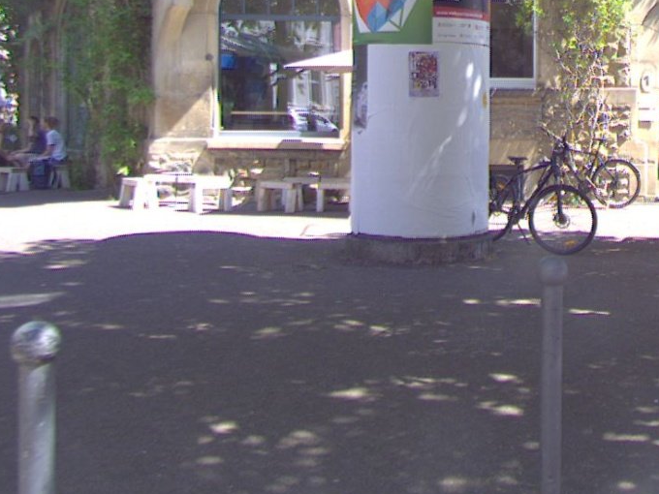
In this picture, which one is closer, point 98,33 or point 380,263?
point 380,263

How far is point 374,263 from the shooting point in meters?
8.79

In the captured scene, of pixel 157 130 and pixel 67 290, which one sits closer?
pixel 67 290

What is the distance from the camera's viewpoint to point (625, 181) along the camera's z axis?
45.5ft

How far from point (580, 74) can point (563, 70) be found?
26cm

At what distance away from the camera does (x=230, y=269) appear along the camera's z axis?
343 inches

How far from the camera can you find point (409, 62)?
8.72 meters

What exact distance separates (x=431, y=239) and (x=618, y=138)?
614 cm

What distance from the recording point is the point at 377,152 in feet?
29.6

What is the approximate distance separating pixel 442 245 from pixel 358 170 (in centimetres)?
110

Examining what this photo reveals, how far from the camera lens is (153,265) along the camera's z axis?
352 inches

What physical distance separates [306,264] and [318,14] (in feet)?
20.7

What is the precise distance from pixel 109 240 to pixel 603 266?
5045 mm

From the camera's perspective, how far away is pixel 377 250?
9028 millimetres

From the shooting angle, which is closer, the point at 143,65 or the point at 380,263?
the point at 380,263

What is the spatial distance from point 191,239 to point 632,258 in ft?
14.9

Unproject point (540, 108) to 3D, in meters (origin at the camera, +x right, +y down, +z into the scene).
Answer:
(3.09, -1.93, 13.88)

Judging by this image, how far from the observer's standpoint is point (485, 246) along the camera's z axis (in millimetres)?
9088

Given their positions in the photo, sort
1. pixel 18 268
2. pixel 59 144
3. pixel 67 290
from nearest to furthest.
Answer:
pixel 67 290 < pixel 18 268 < pixel 59 144

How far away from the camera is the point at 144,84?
14355 mm

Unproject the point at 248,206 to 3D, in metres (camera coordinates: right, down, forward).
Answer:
(-1.04, -0.53, 13.37)

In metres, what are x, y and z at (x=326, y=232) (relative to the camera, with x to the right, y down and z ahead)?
(-0.02, -0.15, 10.84)

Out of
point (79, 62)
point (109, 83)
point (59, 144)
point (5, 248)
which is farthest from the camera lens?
point (59, 144)
